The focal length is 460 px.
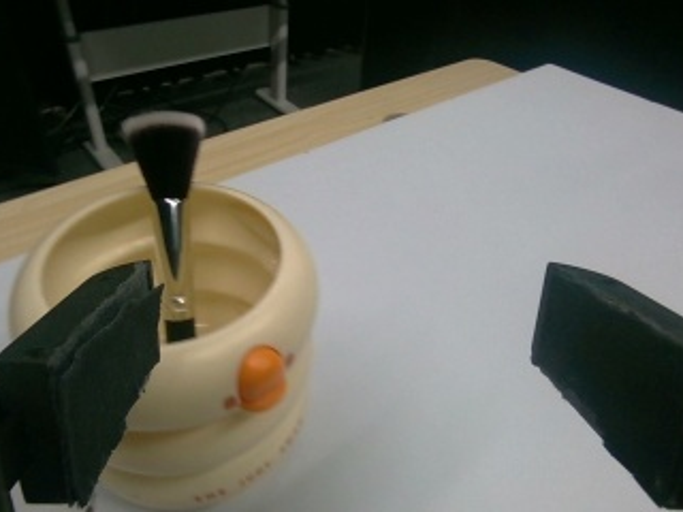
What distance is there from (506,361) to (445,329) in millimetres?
36

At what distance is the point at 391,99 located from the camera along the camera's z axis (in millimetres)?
531

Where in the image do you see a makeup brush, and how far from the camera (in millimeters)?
(167, 201), 167 millimeters

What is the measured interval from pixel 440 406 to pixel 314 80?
7.092ft

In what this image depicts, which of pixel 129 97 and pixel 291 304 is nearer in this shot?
pixel 291 304

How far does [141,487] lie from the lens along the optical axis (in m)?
0.163

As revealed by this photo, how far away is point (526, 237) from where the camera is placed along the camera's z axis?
1.100 ft

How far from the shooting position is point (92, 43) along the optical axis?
143.5 cm

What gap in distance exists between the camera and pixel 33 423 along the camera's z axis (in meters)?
0.059

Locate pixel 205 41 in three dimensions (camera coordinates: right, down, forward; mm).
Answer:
(-500, -791, 1658)

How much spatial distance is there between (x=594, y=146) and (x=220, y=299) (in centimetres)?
39.2

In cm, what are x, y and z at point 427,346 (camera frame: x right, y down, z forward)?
(4.6, 4.9, 25.5)

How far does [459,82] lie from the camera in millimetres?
587

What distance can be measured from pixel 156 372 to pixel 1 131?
1.497 metres

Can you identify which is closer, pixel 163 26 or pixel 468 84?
pixel 468 84

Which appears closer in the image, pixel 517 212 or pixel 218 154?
pixel 517 212

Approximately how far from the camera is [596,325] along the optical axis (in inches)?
3.25

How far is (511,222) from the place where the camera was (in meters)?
0.346
